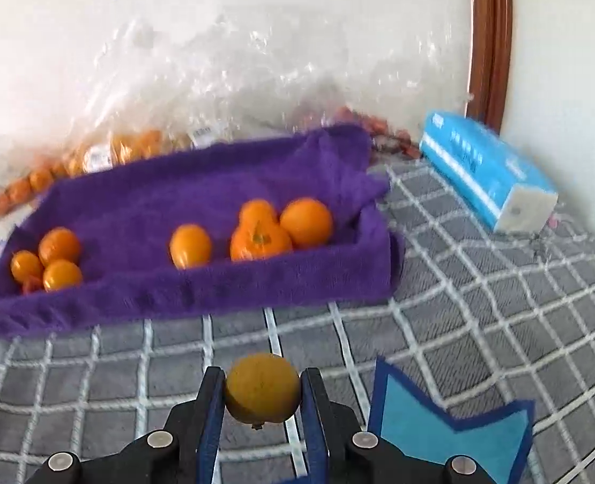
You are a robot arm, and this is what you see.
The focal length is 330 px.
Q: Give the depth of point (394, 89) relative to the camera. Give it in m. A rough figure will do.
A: 0.43
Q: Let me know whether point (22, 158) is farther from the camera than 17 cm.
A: yes
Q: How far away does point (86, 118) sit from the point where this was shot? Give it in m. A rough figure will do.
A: 0.39
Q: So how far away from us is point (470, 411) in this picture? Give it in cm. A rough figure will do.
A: 15
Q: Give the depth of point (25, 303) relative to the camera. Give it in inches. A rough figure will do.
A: 7
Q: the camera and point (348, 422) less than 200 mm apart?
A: yes
